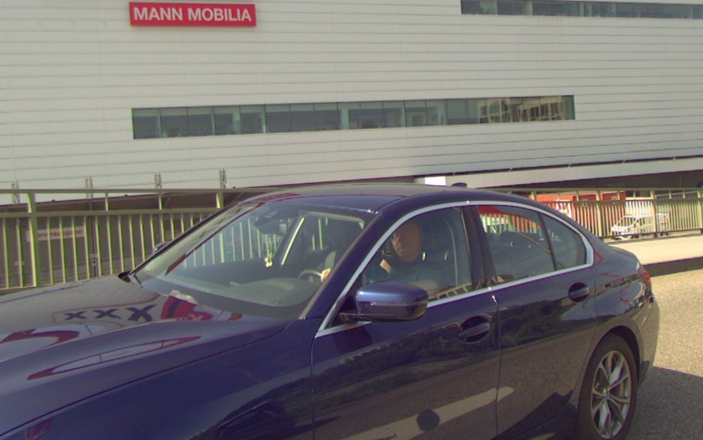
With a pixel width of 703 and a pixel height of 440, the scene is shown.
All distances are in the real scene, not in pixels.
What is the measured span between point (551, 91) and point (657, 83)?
44.7 ft

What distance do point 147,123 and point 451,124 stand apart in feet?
91.5

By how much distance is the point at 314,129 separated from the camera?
57.5 metres

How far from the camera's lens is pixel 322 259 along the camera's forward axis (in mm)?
4341

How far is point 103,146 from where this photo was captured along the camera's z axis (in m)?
51.0

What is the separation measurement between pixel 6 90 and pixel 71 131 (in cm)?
550

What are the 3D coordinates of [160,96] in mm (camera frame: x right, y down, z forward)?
(-15576, -9612, 52459)

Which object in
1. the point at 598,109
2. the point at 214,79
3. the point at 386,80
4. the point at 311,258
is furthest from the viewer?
the point at 598,109

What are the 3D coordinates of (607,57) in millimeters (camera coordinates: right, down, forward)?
(26385, -16197, 69270)

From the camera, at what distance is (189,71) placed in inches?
2098

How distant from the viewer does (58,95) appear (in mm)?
49557

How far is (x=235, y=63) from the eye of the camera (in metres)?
54.7

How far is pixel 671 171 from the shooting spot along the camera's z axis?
73.8 metres

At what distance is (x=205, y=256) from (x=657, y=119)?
251 feet

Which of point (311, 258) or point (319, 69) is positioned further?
point (319, 69)

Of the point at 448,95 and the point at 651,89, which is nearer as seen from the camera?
the point at 448,95

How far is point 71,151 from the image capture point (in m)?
50.1

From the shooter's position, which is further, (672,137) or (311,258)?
(672,137)

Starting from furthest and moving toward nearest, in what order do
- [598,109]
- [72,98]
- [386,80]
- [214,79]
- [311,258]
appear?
1. [598,109]
2. [386,80]
3. [214,79]
4. [72,98]
5. [311,258]

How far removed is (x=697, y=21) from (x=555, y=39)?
18.9 meters

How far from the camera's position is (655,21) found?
235 feet

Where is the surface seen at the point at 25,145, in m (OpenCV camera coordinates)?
(-24.88, -5.36, 48.82)

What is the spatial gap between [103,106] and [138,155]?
454cm
